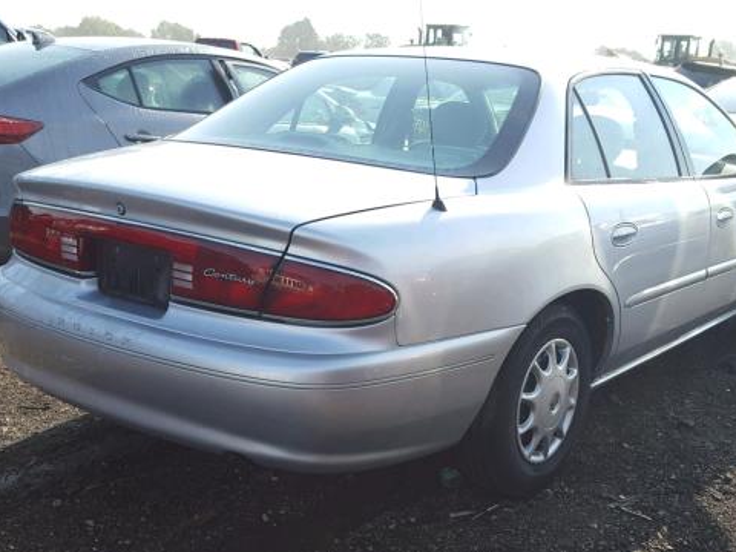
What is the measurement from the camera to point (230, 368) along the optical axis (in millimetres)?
2345

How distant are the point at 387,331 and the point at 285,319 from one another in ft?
0.88

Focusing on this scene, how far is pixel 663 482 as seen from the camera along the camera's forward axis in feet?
10.8

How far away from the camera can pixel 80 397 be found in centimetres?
272

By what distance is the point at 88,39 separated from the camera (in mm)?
5847

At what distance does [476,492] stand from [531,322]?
0.67 m

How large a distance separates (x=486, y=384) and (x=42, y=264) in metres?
1.48

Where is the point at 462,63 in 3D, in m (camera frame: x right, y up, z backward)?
(0.36, 0.82, -3.47)

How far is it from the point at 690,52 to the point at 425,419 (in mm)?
31373

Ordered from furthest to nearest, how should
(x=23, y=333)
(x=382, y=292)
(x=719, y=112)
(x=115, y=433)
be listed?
(x=719, y=112), (x=115, y=433), (x=23, y=333), (x=382, y=292)

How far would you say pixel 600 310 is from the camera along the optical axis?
10.8 feet

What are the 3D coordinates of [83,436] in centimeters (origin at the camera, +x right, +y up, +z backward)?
(-109, -61, -347)

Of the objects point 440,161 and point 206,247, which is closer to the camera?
point 206,247

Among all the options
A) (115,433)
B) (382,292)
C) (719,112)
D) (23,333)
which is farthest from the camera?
(719,112)

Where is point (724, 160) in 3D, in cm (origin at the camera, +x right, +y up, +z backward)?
(174, 57, -431)

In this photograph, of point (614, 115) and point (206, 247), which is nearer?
point (206, 247)

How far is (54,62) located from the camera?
5.20 m

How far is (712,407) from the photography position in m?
4.08

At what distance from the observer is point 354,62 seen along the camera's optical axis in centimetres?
374

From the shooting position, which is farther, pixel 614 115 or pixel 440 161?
pixel 614 115

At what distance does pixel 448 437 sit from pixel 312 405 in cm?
57

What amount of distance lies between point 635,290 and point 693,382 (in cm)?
129

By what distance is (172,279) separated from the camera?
8.34 ft
